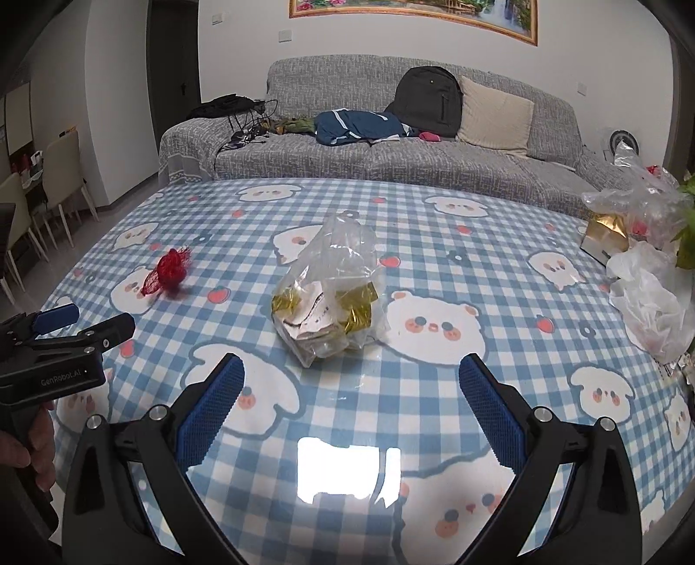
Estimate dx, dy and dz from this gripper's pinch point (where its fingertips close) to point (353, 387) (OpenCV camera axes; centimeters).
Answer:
(-0.2, 4.0, 5.6)

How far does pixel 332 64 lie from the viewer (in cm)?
111.7

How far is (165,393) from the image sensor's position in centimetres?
16.6

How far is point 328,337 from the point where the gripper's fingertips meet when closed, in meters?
0.05

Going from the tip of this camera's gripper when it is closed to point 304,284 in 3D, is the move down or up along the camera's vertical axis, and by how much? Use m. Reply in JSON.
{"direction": "up", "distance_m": 0.036}

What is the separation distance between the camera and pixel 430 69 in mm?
1034

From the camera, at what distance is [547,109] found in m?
1.02

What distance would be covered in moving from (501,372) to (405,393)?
87 millimetres

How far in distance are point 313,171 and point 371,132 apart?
34.9cm

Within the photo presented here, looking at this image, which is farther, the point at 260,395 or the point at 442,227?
the point at 442,227

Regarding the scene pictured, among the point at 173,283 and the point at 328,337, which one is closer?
the point at 328,337

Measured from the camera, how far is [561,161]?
1.11m

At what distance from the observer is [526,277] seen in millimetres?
286

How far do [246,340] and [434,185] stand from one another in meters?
0.83

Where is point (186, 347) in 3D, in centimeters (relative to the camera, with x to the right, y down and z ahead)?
(-15.0, 5.7, 20.1)

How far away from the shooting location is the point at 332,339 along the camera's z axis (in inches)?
6.80

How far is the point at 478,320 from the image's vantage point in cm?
23.5

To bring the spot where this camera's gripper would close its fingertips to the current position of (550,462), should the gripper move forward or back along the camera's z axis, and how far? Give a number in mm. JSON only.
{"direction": "back", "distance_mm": 87}

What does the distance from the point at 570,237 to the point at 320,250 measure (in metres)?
0.48

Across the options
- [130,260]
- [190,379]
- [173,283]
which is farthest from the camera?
[130,260]

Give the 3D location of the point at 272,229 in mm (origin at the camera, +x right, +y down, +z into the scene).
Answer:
(-111, -72, 346)

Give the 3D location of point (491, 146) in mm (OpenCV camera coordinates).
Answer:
(683, -681, 1083)

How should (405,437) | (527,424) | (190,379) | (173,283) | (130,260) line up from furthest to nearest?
(130,260), (173,283), (190,379), (405,437), (527,424)

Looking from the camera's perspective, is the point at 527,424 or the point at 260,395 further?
the point at 260,395

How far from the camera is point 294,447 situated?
0.15 meters

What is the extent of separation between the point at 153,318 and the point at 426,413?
0.894 feet

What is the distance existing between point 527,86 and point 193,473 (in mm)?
1917
